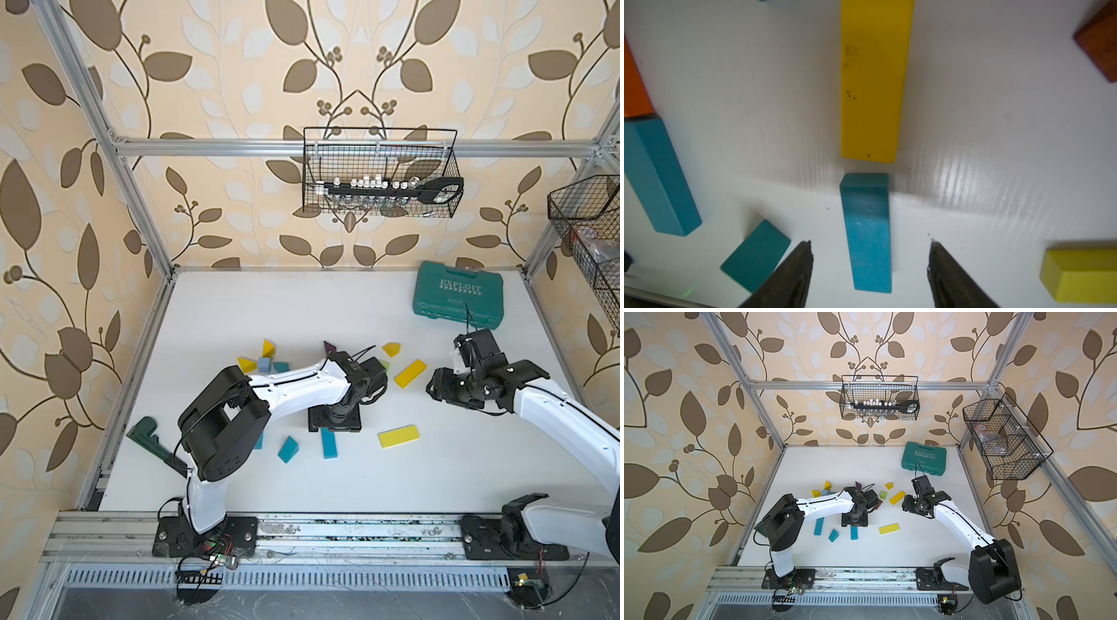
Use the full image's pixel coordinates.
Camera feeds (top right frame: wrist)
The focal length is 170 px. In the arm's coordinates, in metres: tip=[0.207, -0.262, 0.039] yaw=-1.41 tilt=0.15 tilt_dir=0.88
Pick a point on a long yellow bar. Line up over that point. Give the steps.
Long yellow bar: pixel (872, 80)
Where the gripper would land: (872, 229)
Gap right in the image ≈ 0.000 m
Gap up in the image ≈ 0.083 m
Image right, in the arm's axes = (cos(yaw), sin(yaw)) = (cos(-1.41), sin(-1.41)) = (0.160, -0.987)
Image up, in the arm's axes = (-sin(yaw), cos(yaw)) = (0.987, 0.160)
Move = gap right · image right + gap up · image up = 0.000 · (0.160, -0.987) + 0.083 · (0.987, 0.160) = (0.082, 0.013) m
Goal = tip + move = (0.207, -0.262) + (0.082, 0.013) = (0.289, -0.249) m
Distance to move = √(0.082² + 0.013²) = 0.083 m
Lined up to begin with (within 0.02 m)? 0.083 ≥ 0.02, so no
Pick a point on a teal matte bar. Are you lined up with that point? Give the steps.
Teal matte bar: pixel (868, 234)
Where the gripper would land: (872, 229)
Gap right in the image ≈ -0.003 m
Gap up in the image ≈ -0.004 m
Image right, in the arm's axes = (cos(yaw), sin(yaw)) = (cos(-1.41), sin(-1.41)) = (0.160, -0.987)
Image up, in the arm's axes = (-sin(yaw), cos(yaw)) = (0.987, 0.160)
Move = gap right · image right + gap up · image up = -0.003 · (0.160, -0.987) + (-0.004) · (0.987, 0.160) = (-0.004, 0.002) m
Goal = tip + move = (0.207, -0.262) + (-0.004, 0.002) = (0.203, -0.260) m
Distance to move = √((-0.004)² + 0.002²) = 0.004 m
Lined up (within 0.02 m)? 0.004 < 0.02, so yes
